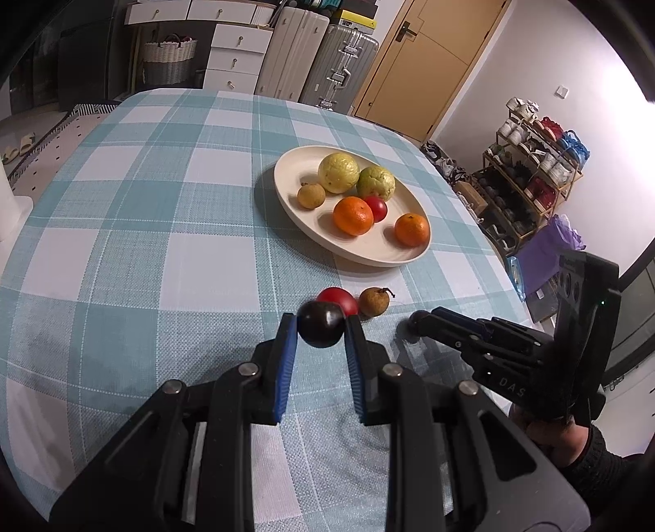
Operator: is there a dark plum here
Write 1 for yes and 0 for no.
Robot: 1
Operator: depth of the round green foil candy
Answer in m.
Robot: round green foil candy not visible
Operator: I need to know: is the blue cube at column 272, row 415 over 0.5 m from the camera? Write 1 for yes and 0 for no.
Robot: can't see any blue cube
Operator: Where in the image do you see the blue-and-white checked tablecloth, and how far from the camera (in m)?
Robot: column 163, row 228, 0.219 m
